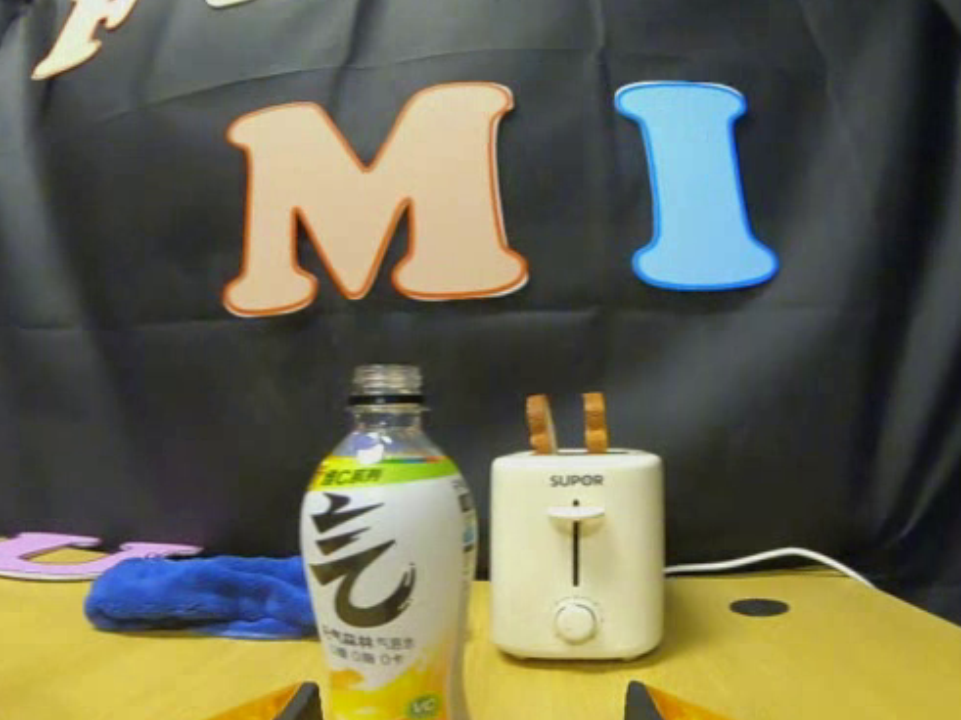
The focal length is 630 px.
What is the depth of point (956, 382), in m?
0.650
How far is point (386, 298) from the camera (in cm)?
75.2
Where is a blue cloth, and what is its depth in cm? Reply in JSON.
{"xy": [231, 597], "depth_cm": 50.9}
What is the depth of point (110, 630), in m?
0.479
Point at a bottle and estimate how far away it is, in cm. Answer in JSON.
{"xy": [388, 533], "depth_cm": 21.4}
